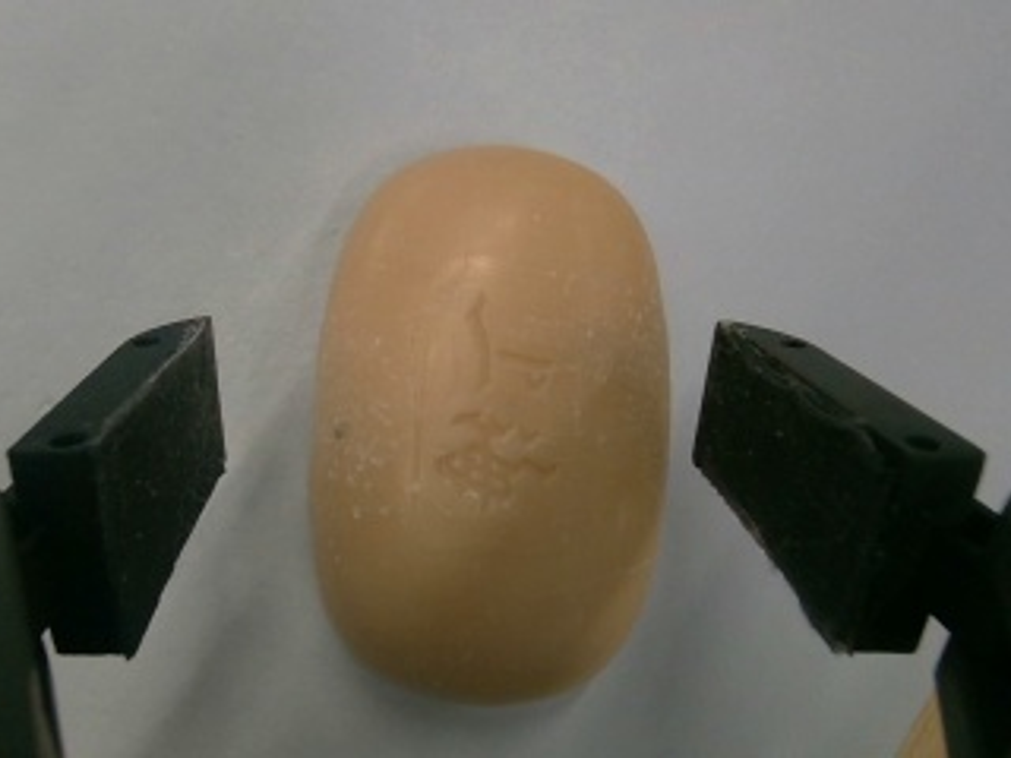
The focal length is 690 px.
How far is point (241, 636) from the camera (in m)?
0.12
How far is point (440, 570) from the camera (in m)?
0.10
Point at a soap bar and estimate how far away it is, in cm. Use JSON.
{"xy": [488, 462], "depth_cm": 10.2}
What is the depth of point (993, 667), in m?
0.06
